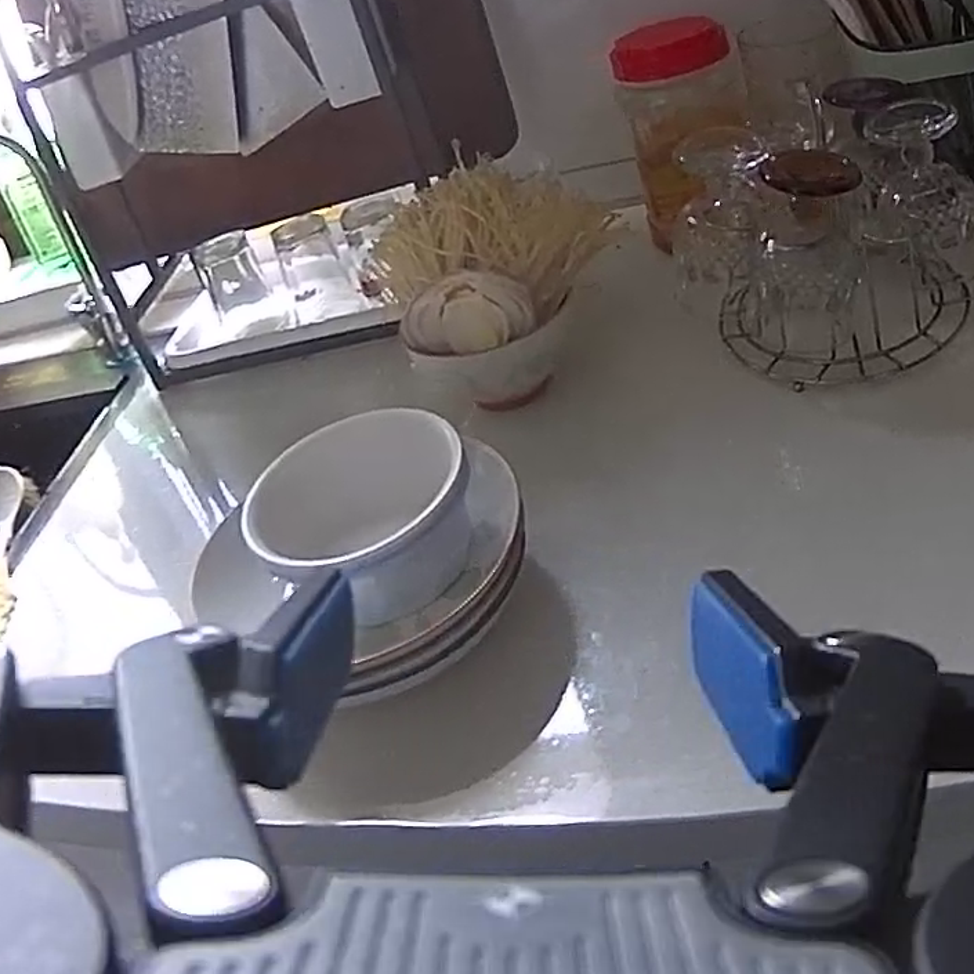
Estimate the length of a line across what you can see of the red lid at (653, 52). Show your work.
Real span ~ 9.2 cm
Opposite edges: (611, 65), (725, 32)
Span in the image = sqrt((725 - 611)**2 + (65 - 32)**2) = 119 px
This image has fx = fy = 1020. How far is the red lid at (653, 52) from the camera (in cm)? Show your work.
Depth = focal length * real span / span in the image = 1020 * 9.2 / 119 = 78.9 cm
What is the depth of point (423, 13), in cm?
77.7
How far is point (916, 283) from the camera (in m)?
0.664
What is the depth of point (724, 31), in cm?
76.0
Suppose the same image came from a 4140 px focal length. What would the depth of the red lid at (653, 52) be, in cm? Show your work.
Depth = focal length * real span / span in the image = 4140 * 9.2 / 119 = 320.1 cm
